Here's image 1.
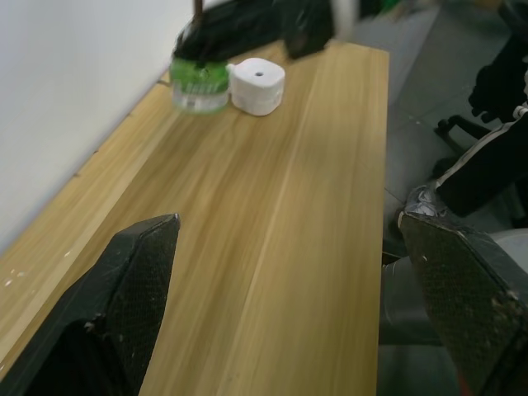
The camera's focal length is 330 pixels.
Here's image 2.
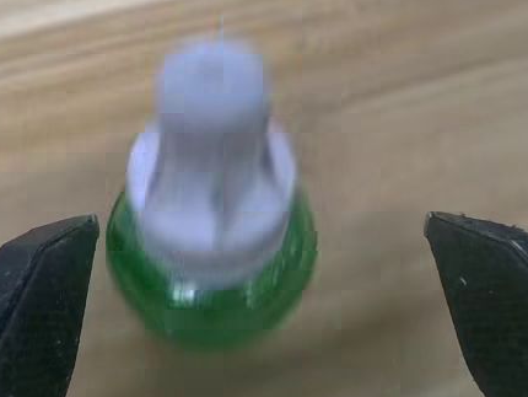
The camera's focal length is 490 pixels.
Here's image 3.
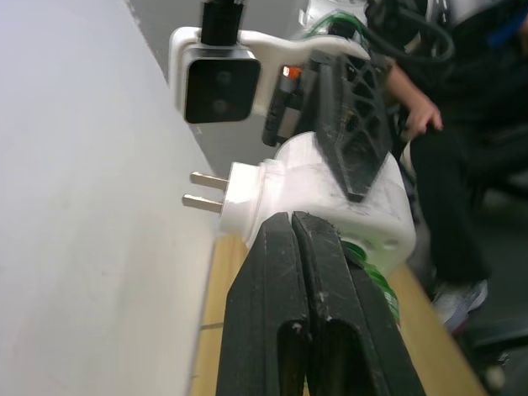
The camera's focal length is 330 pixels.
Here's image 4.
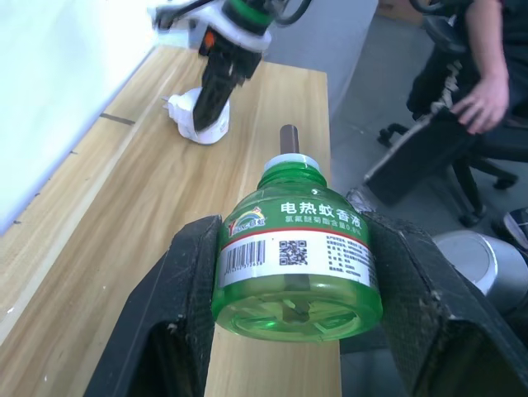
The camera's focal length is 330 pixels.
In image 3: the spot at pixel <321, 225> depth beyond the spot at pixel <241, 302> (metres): 0.02
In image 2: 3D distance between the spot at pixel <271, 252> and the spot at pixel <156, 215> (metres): 0.02
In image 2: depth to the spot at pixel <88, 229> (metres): 0.09
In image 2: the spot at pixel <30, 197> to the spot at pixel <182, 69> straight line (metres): 0.09
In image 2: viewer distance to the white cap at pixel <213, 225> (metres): 0.08
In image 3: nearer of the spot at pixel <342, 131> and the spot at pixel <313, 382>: spot at pixel <313, 382>
